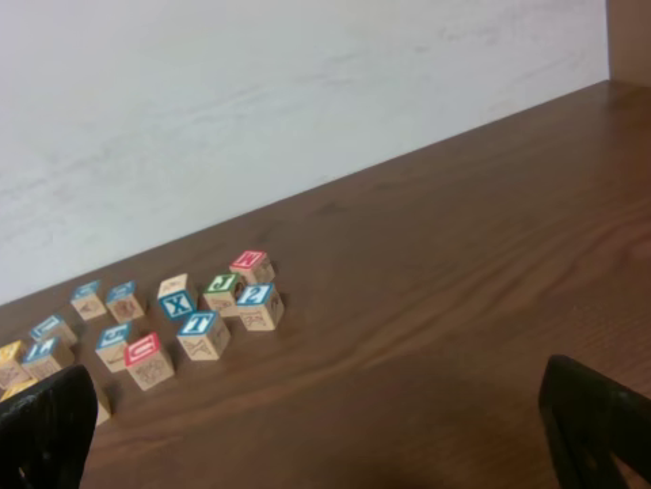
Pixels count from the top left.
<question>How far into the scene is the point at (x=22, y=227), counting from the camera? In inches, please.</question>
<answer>about 22.0in</answer>
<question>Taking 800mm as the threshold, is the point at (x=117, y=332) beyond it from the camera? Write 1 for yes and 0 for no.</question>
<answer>0</answer>
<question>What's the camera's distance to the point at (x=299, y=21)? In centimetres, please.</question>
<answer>about 52.4cm</answer>
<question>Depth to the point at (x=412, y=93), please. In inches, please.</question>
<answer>about 23.4in</answer>
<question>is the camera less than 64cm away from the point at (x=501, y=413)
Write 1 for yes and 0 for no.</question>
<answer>1</answer>
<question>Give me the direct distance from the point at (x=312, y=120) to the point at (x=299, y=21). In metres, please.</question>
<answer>about 0.119m</answer>
